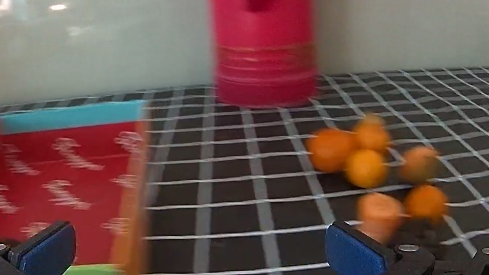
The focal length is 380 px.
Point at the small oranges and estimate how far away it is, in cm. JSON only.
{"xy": [373, 167], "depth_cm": 28.7}
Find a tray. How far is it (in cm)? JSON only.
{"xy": [13, 188], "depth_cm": 34.6}
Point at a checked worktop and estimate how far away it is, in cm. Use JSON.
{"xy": [253, 188], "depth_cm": 32.2}
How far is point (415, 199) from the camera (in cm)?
23.7
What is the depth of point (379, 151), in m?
0.31
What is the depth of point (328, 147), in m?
0.31
